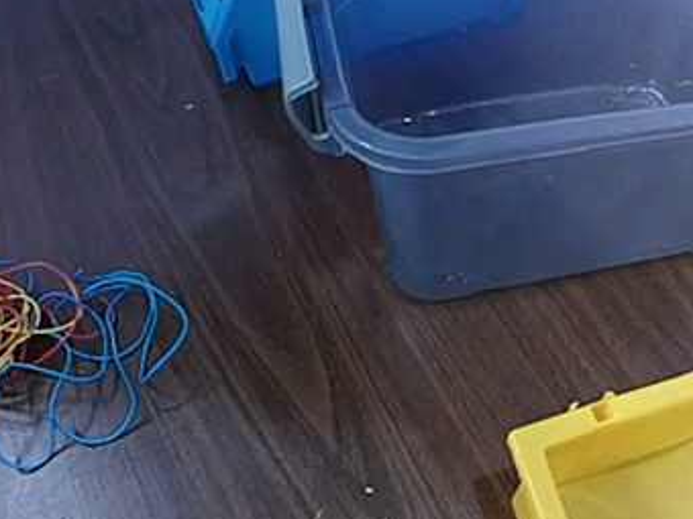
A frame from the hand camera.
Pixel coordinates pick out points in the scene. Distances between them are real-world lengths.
Compute the norm of the vector from the point at column 608, row 479 to the point at column 641, row 290. A rough figure will do. 11 centimeters
depth of the point at column 590, row 369
A rough figure will do. 32 centimeters
How far does the point at column 92, row 117 lie from the point of view of this shot? A rough figure will do. 46 centimeters
What depth does the camera see the point at column 457, row 436 at? A rough figure will do. 31 centimeters
